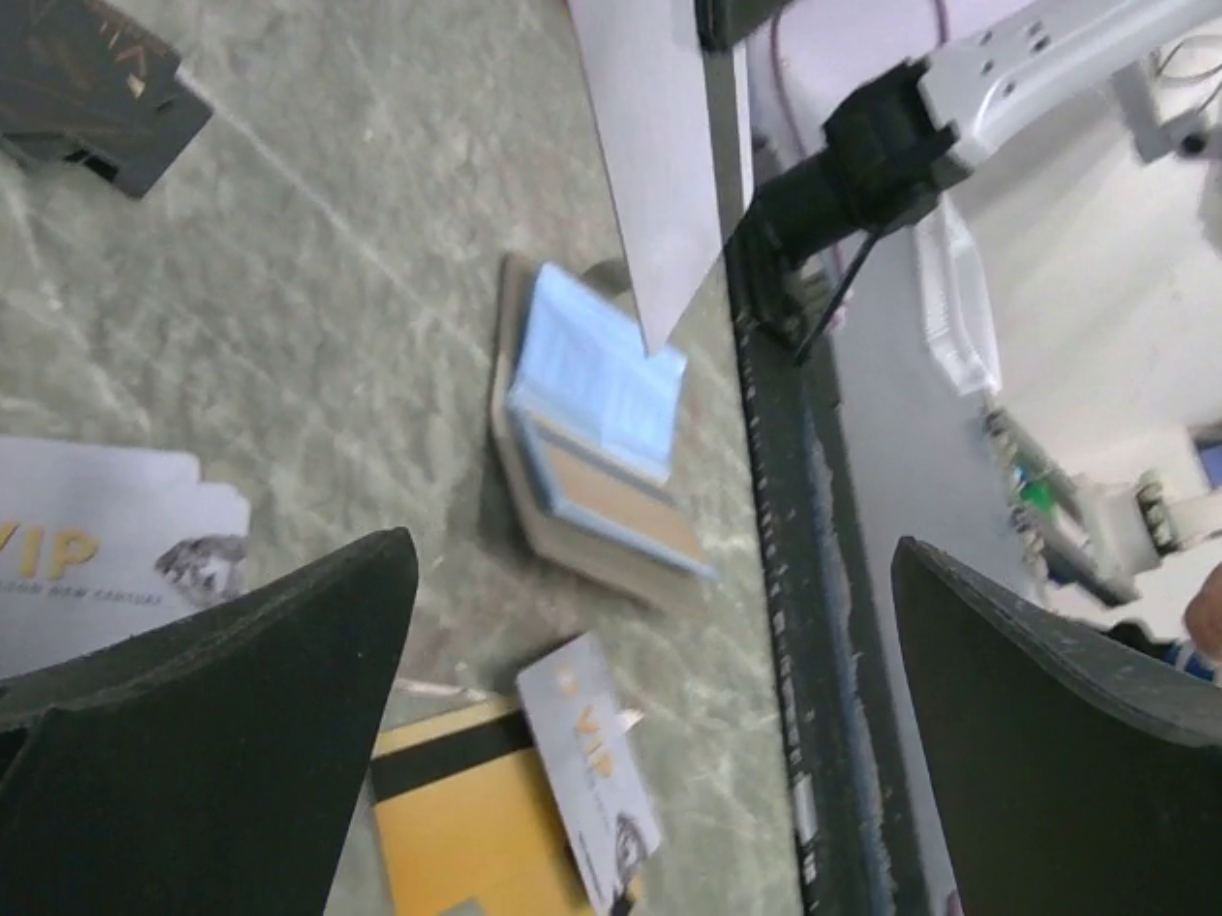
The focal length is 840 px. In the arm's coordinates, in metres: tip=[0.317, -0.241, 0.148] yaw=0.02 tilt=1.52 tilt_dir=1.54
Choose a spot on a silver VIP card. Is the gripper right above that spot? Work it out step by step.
Silver VIP card: at (564, 684)
Where the gripper would land: (277, 711)
Offset right in the picture ≈ 0.101 m
Offset up in the picture ≈ 0.037 m
Picture right, in the arm's axes = (cos(yaw), sin(yaw)) = (cos(0.02), sin(0.02)) = (1.000, 0.020)
Picture up, in the arm's axes = (-sin(yaw), cos(yaw)) = (-0.020, 1.000)
Move = offset right * picture right + offset up * picture up = 0.101 * (1.000, 0.020) + 0.037 * (-0.020, 1.000) = (0.100, 0.039) m
New position = tip + move = (0.317, -0.241) + (0.100, 0.039) = (0.417, -0.202) m
Distance to move = sqrt(0.100^2 + 0.039^2) = 0.107 m
Lined up (within 0.02 m)? 0.107 >= 0.02, so no
